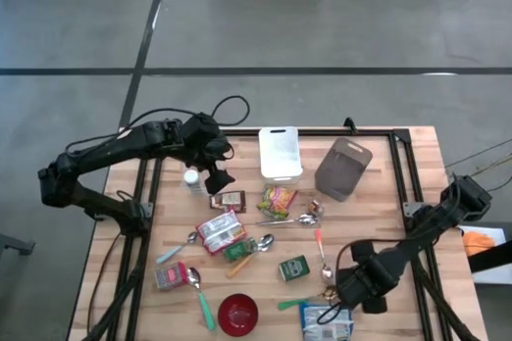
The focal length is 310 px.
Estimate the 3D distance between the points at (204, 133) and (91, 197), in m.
0.34
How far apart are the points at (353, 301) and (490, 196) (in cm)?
36.7
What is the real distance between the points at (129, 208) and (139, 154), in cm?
30.0
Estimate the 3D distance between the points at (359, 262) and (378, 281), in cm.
18.9
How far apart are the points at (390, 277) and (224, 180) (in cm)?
43.0
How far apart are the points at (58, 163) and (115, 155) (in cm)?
11.5
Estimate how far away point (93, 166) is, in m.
0.65
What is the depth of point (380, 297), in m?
0.80
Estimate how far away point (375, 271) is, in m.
0.66
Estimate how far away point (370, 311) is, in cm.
79.4
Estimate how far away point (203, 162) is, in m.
0.78
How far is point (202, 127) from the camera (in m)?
0.68
